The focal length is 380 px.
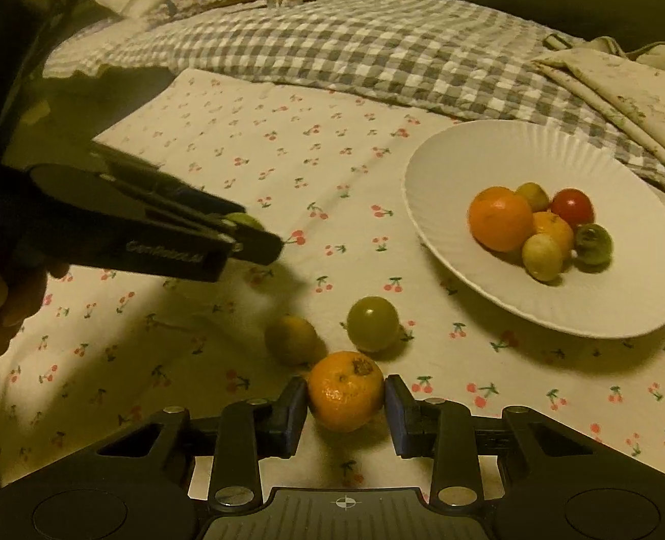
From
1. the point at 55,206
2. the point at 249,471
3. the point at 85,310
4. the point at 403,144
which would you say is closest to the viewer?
the point at 249,471

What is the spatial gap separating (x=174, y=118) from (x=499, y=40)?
434 millimetres

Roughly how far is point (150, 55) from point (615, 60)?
769 millimetres

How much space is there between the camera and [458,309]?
21.1cm

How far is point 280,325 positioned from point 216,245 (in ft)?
0.221

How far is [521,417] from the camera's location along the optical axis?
3.14 inches

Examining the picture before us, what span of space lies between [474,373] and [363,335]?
0.205 feet

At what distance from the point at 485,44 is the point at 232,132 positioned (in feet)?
1.046

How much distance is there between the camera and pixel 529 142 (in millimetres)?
273

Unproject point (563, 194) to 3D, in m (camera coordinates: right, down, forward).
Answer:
(0.159, -0.055, 0.226)

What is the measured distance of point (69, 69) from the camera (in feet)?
2.527

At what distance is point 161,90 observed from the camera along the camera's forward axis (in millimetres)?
587

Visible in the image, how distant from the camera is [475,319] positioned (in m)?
0.205

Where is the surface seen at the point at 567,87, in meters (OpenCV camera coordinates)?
(0.242, -0.196, 0.309)

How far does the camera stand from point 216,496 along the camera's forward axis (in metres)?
0.055

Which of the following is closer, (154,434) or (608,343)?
(154,434)

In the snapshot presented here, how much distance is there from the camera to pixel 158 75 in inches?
22.27

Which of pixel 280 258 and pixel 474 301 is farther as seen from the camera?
pixel 280 258

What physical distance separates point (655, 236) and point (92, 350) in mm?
397

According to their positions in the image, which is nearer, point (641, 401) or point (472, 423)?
point (472, 423)

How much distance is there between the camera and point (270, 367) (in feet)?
0.647

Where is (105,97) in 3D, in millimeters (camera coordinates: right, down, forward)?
(-556, -429, 744)

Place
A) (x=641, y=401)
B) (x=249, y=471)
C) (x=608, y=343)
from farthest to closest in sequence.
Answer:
(x=608, y=343) → (x=641, y=401) → (x=249, y=471)
